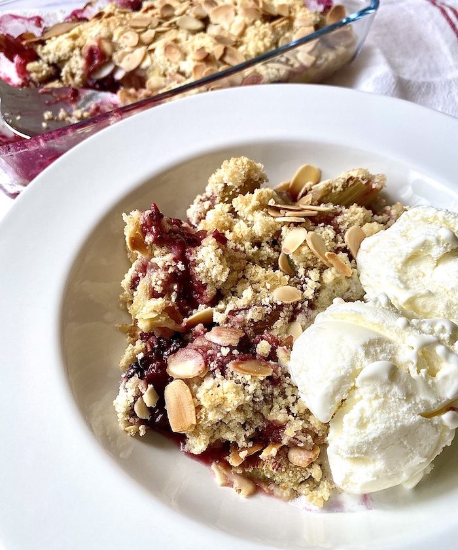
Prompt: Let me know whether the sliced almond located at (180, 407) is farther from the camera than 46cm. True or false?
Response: false

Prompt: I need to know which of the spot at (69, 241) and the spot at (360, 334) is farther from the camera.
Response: spot at (69, 241)

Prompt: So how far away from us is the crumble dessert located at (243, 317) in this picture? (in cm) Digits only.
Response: 27.8

